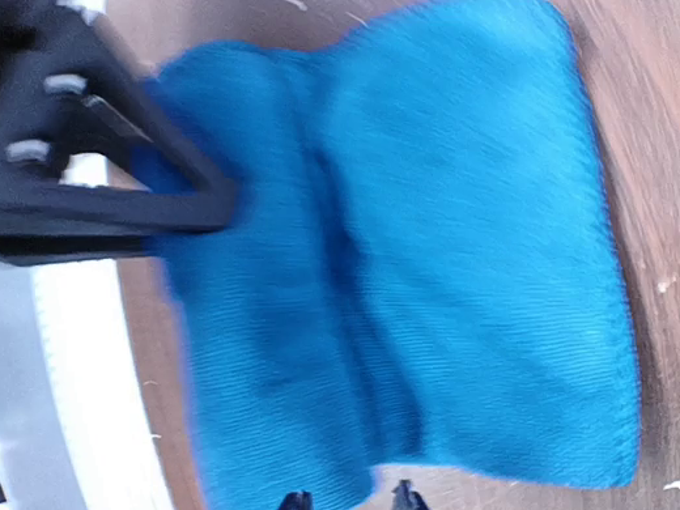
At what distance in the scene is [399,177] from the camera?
0.131 metres

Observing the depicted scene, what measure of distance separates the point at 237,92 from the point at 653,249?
0.132 metres

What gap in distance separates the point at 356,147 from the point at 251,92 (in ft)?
0.122

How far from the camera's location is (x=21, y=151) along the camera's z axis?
0.286 ft

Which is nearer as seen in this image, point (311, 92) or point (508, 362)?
point (508, 362)

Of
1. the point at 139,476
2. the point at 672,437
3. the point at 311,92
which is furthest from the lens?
the point at 139,476

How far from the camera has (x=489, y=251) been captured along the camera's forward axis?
119 millimetres

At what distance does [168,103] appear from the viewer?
0.422 ft

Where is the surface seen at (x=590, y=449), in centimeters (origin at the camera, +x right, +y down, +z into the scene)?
(6.8, 5.2, 9.9)

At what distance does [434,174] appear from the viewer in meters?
0.127

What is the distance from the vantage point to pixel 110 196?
103mm

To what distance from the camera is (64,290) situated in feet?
0.899

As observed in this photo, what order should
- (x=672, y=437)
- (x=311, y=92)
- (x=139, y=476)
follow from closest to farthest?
(x=672, y=437)
(x=311, y=92)
(x=139, y=476)

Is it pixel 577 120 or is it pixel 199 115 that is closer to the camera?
pixel 577 120

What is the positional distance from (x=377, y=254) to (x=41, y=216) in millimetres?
95

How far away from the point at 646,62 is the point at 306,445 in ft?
0.482

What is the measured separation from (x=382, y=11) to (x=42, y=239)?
0.464 ft

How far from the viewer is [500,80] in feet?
0.383

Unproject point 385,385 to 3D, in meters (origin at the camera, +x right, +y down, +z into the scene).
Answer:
(0.013, 0.039, 0.129)

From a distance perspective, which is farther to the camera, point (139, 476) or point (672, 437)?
point (139, 476)

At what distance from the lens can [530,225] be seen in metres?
0.114

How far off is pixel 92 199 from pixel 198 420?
66 millimetres

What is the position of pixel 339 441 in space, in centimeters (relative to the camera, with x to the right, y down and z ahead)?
(0.0, 5.0, 11.2)
